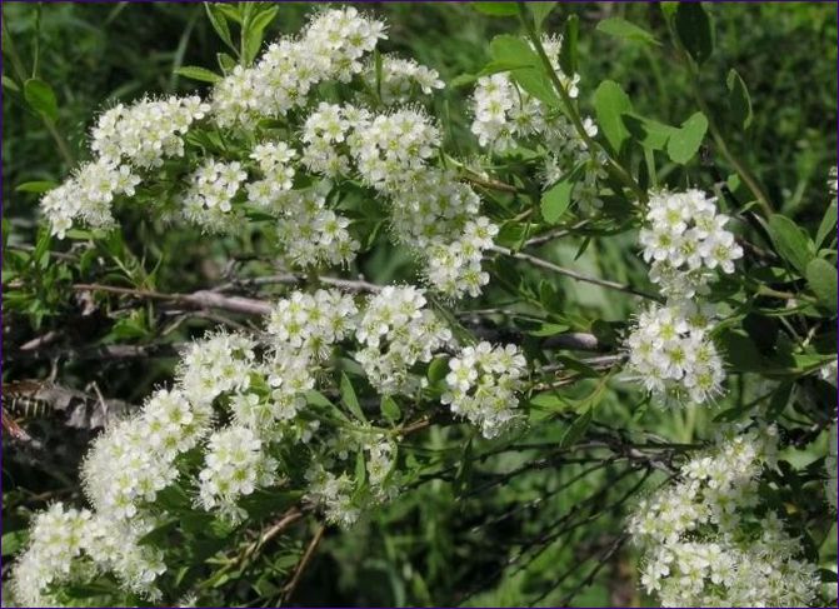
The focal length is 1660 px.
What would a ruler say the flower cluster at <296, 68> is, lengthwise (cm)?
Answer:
5.5
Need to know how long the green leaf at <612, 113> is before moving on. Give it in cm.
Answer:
2.0
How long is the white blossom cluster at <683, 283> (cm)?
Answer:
5.5
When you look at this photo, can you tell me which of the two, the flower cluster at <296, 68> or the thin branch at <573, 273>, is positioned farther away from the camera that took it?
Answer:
thin branch
